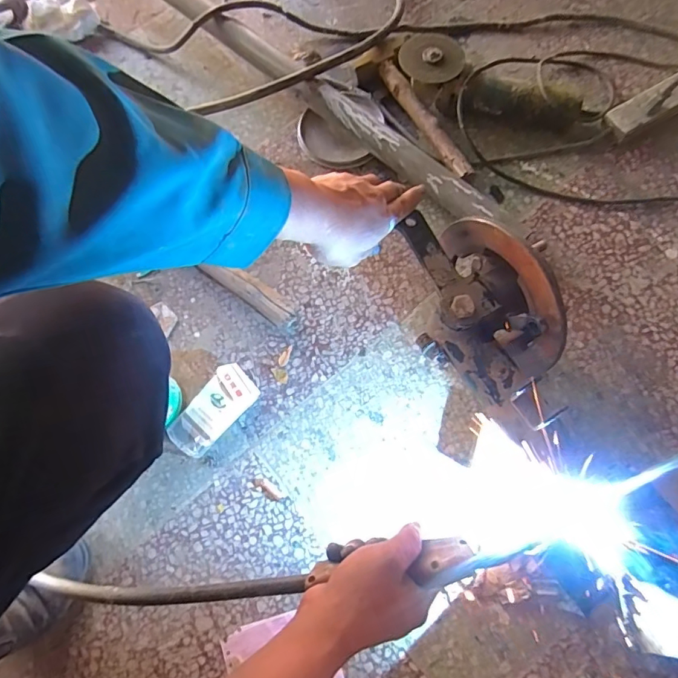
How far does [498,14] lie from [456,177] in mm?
434

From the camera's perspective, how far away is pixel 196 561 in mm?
584

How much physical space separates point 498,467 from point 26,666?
0.614m

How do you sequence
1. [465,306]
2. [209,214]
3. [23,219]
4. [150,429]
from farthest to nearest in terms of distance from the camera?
[465,306] > [150,429] > [209,214] > [23,219]

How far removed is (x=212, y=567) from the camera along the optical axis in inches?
22.83

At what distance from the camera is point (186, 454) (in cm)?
62.0

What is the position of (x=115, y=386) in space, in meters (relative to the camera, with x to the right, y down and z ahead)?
(-0.167, 0.035, 0.350)

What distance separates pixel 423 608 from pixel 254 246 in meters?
0.350

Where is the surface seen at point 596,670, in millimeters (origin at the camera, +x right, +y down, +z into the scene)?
(290, 373, 525)

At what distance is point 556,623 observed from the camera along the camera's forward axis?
0.540 meters

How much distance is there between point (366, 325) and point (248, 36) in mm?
546

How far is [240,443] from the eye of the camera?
634 millimetres

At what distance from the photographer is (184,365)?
676 millimetres

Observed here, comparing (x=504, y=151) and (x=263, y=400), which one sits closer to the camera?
(x=263, y=400)

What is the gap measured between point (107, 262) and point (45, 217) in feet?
0.200

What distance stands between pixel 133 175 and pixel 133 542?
0.509m

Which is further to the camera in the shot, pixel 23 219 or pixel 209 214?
pixel 209 214

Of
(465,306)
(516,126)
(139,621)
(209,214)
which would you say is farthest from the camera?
(516,126)

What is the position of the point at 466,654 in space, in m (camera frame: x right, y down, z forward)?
(0.147, 0.362, 0.536)

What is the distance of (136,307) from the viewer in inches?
14.49

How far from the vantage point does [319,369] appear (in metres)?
0.659

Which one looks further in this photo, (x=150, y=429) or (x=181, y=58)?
(x=181, y=58)

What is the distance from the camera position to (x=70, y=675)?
55.1 centimetres
